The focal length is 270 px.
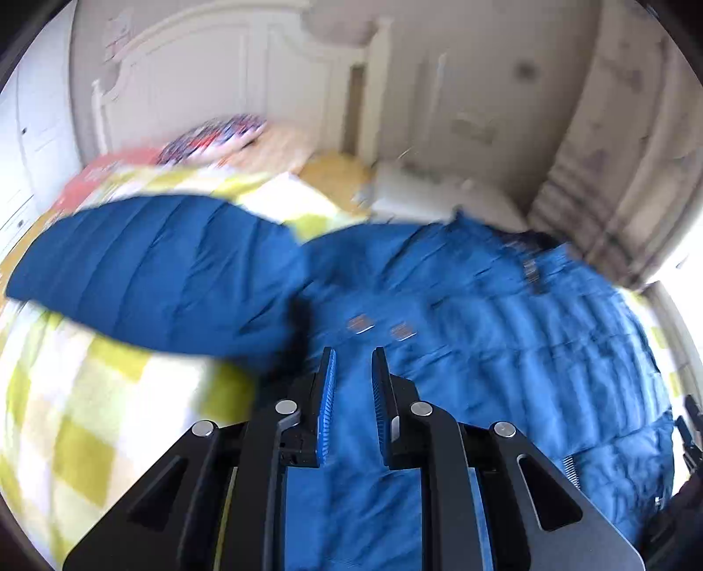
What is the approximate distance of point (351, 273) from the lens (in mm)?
250

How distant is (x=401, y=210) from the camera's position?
2.183 feet

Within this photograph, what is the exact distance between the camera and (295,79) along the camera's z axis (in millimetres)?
702

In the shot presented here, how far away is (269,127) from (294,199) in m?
0.645

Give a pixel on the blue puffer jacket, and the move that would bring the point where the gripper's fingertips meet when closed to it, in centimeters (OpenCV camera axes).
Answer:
[483,330], offset (11.2, -0.1, 8.3)

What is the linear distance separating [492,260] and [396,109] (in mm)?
768

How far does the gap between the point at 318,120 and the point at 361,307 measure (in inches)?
34.10

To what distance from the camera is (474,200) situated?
775 millimetres

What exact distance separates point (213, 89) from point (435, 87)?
2.645ft

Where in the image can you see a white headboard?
[211, 83]

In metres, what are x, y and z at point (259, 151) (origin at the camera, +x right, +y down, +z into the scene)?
(-0.262, -0.388, 0.653)

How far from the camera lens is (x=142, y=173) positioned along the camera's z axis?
294 mm

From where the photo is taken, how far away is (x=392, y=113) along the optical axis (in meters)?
0.789

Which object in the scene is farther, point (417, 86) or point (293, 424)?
point (417, 86)

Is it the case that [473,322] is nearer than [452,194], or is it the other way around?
[473,322]

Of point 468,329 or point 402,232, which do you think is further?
point 402,232

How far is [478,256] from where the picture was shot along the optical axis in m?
0.286

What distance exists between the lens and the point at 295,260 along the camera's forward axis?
0.760 feet

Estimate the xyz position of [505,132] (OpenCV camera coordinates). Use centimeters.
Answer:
(56.2, -58.5, 75.8)
